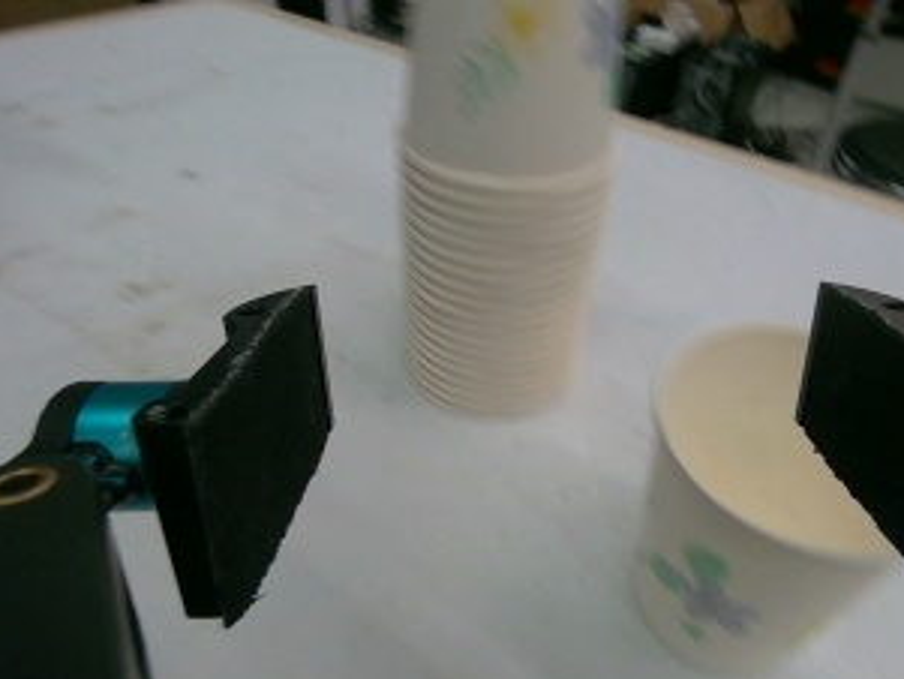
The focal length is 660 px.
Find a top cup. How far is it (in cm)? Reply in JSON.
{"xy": [512, 55], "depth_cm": 16.9}
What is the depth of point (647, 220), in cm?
38.1
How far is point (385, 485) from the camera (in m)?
0.228
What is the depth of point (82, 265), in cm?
30.9
